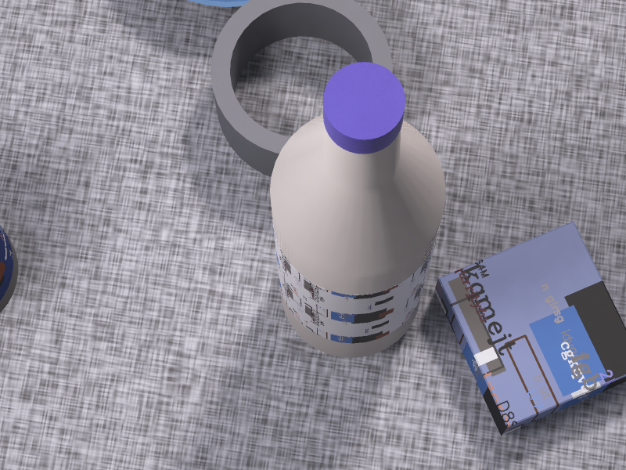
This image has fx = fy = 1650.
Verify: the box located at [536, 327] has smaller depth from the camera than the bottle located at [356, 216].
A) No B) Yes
A)
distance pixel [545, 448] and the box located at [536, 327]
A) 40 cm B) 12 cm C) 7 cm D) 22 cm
C)
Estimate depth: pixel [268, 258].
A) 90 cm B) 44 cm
A)
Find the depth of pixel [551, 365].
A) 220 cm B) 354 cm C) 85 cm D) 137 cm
C)
